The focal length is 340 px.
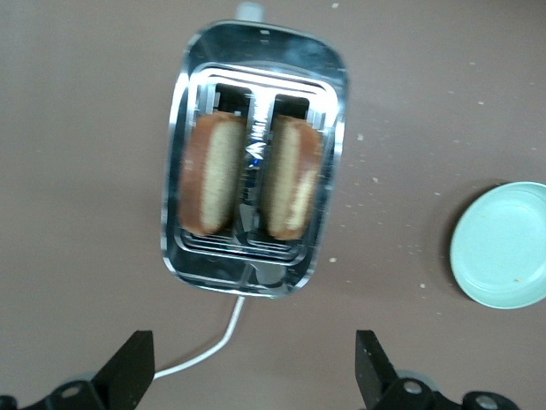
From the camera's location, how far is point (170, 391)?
0.546 meters

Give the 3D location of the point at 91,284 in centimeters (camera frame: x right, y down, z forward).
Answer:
(-27.0, 11.7, 50.8)

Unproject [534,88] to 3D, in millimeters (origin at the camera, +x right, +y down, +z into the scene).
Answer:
(375, -166, 482)

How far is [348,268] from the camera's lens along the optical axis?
1.706ft

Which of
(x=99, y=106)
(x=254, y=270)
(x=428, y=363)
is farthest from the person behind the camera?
(x=428, y=363)

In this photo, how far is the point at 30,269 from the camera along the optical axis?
50.0 cm

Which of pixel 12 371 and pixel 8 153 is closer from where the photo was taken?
pixel 8 153

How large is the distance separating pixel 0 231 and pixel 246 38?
1.488 feet

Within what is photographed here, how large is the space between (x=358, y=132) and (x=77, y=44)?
393 millimetres

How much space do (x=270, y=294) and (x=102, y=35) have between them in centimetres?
39.6

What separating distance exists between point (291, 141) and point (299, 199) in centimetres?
4.6

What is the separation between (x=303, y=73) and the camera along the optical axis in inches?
11.52

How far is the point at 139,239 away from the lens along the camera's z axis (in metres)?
0.498

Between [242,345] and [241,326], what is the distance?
0.105ft

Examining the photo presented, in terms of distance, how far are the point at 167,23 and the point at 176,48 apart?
32 mm

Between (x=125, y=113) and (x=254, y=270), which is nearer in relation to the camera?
(x=254, y=270)

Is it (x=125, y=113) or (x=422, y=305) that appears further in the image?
(x=422, y=305)

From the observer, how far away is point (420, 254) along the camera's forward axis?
52.1 centimetres

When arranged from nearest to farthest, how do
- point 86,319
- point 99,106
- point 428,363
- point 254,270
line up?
point 254,270, point 99,106, point 86,319, point 428,363

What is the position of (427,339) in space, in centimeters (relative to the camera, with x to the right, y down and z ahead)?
(25.1, 21.9, 54.8)

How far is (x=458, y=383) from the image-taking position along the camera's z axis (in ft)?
1.858

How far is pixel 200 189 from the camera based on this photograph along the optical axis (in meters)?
0.261

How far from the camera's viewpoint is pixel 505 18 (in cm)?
46.4
